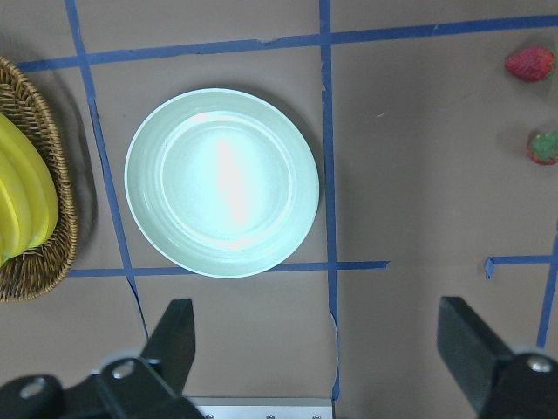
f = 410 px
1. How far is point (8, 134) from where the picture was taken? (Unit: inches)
About 15.3 in.
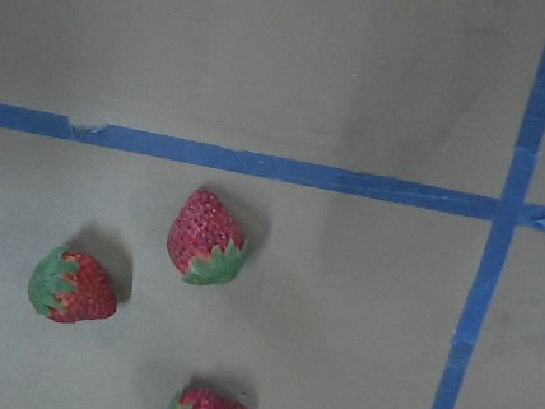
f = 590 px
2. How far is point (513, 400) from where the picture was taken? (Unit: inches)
About 10.9 in.
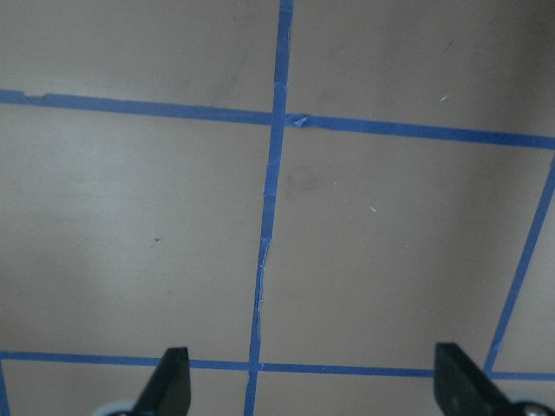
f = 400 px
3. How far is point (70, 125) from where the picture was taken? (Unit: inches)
About 12.0 in.
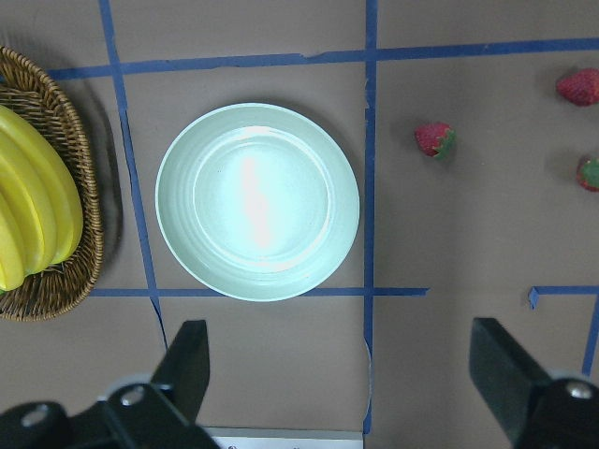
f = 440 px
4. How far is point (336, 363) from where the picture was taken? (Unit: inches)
About 19.6 in.
